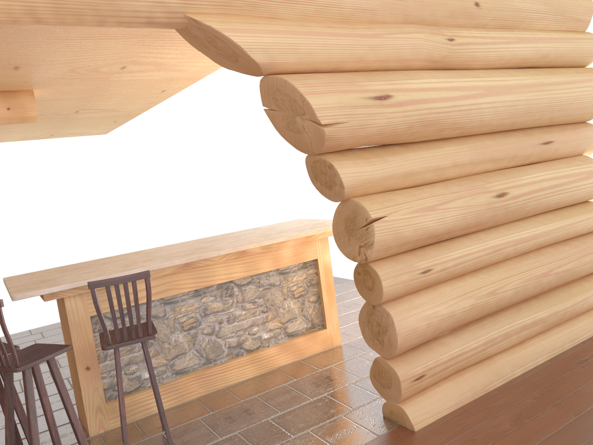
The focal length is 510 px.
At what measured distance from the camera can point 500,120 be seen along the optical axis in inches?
161

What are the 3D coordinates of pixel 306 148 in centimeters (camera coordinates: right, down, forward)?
(6, -49, 339)

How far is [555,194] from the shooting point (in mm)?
4457

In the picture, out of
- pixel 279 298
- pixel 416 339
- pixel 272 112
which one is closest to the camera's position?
pixel 272 112

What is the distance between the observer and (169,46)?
4.34 metres

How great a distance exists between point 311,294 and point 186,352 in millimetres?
1407

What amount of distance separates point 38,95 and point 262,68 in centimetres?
370

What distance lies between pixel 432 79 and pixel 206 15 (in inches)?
66.5

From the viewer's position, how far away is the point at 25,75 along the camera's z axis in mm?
4668

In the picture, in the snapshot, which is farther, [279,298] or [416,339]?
[279,298]

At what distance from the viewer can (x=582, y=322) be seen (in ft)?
15.5

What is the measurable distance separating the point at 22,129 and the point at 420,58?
6.70 metres

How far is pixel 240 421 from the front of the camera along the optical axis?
13.1 feet

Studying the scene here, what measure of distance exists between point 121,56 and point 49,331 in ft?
15.8

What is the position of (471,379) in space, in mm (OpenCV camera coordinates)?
(1330, 1194, 3899)

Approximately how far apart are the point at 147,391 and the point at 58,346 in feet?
3.14

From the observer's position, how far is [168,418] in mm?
4202

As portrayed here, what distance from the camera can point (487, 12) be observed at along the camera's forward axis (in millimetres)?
4002

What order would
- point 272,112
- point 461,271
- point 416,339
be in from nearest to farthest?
point 272,112 < point 416,339 < point 461,271

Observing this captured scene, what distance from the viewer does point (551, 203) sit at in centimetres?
447

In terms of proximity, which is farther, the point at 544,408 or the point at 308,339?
the point at 308,339

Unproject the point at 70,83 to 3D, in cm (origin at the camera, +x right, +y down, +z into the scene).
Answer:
(-231, -142, 525)

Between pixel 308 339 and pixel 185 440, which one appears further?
pixel 308 339
